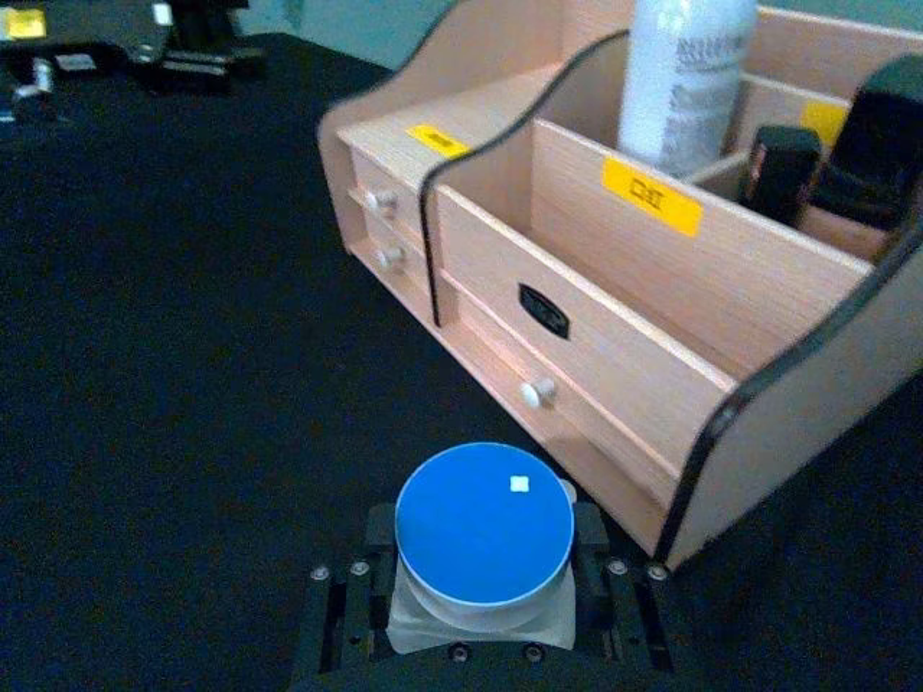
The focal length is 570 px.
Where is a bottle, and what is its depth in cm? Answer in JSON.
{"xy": [690, 43], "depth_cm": 20.4}
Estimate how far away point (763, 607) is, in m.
0.202
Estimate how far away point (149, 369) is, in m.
0.317
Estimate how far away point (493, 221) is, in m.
0.233
